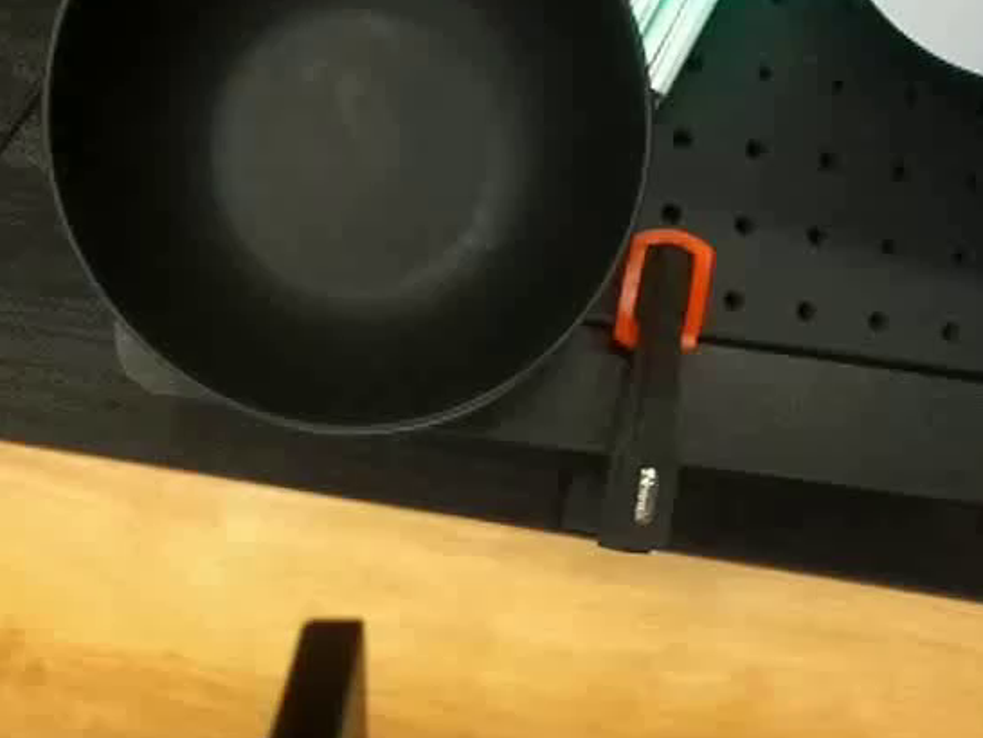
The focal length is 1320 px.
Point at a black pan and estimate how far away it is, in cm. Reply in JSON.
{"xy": [351, 137], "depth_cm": 49.2}
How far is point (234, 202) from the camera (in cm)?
48.9
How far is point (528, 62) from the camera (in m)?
0.474
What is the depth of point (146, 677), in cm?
53.3
